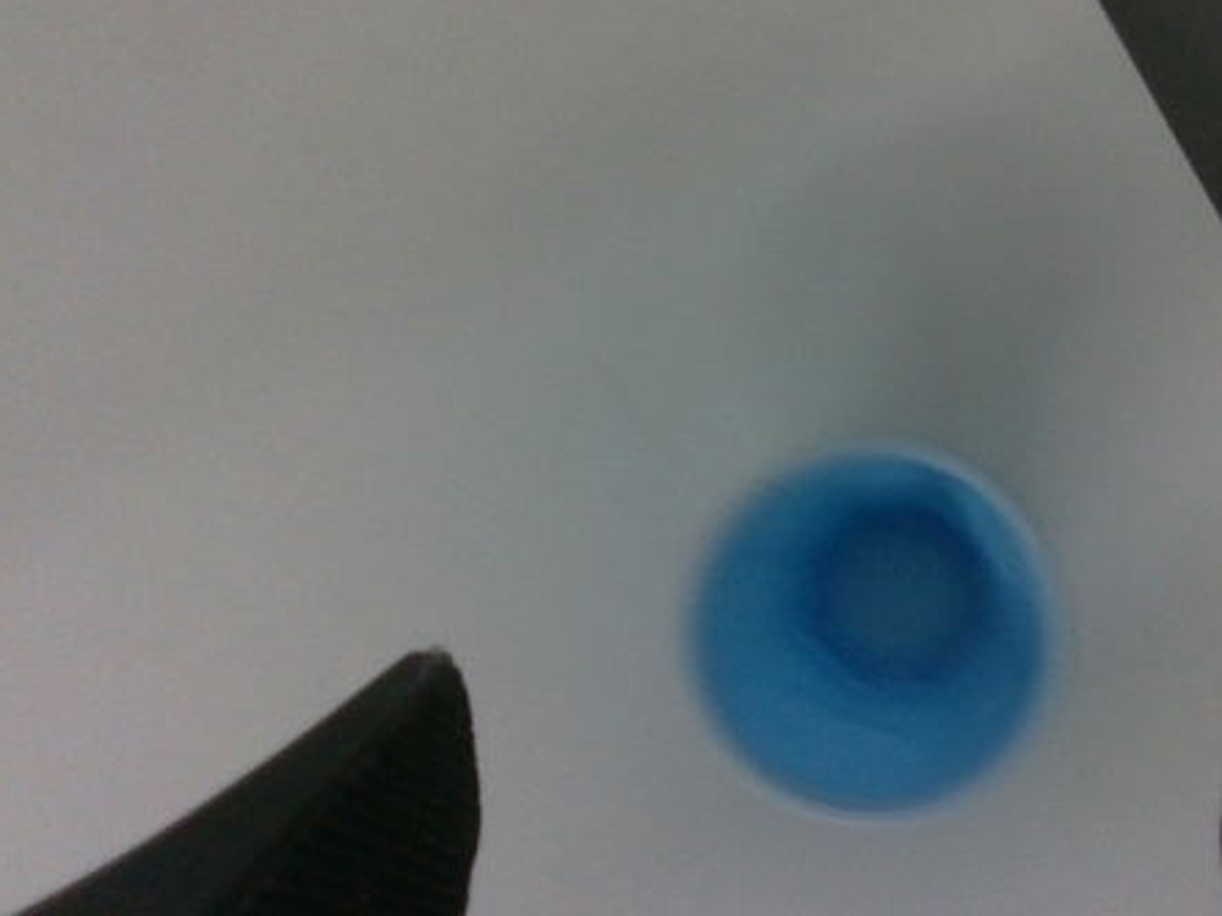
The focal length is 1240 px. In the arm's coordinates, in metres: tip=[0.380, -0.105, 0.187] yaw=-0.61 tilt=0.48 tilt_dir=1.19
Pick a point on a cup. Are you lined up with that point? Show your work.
Cup: at (873, 627)
Spot straight below the gripper: (901, 650)
Error right in the image: about -0.006 m
Error up in the image: about 0.005 m
Image right, in the arm's axes = (cos(yaw), sin(yaw)) = (cos(-0.61), sin(-0.61)) = (0.820, -0.573)
Image up, in the arm's axes = (-sin(yaw), cos(yaw)) = (0.573, 0.820)
Move = error right * image right + error up * image up = -0.006 * (0.820, -0.573) + 0.005 * (0.573, 0.820) = (-0.002, 0.008) m
Goal = tip + move = (0.380, -0.105) + (-0.002, 0.008) = (0.378, -0.097) m
Distance to move = sqrt((-0.002)^2 + 0.008^2) = 0.008 m
Lined up (within 0.02 m)? 0.008 < 0.02, so yes
